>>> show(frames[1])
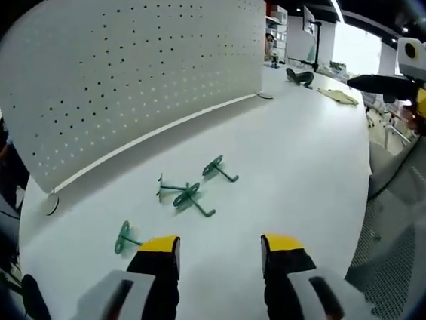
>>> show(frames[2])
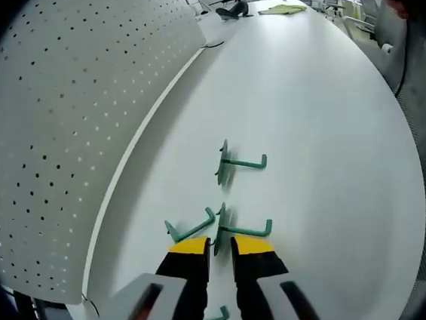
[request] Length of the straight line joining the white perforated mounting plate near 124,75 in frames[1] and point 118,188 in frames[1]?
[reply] 20.0 centimeters.
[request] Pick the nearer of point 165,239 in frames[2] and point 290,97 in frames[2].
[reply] Point 165,239 in frames[2].
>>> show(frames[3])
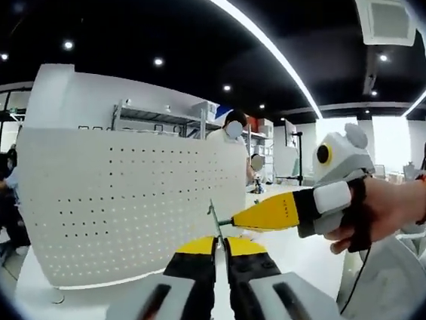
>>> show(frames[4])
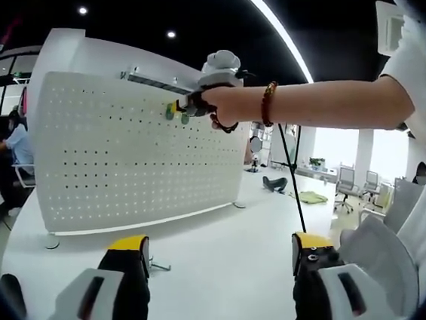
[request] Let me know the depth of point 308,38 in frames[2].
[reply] 24.3 centimeters.
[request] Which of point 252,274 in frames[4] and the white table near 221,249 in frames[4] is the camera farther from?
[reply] The white table near 221,249 in frames[4].
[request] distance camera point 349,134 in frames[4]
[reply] 376.0 centimeters.
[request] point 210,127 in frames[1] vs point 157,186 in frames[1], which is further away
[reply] Point 210,127 in frames[1].
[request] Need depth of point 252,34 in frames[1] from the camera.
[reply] 36.1 centimeters.
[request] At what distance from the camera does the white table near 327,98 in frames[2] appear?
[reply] 15.2 centimeters.
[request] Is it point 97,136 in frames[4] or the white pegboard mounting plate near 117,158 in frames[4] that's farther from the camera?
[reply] The white pegboard mounting plate near 117,158 in frames[4].
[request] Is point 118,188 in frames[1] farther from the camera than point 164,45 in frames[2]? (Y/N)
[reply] N.
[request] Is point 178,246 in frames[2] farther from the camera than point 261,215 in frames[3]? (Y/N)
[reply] N.
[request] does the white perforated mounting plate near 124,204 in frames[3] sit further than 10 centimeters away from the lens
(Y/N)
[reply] Y.
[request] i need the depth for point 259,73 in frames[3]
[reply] 308.5 centimeters.
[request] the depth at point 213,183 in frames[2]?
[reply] 15.7 centimeters.
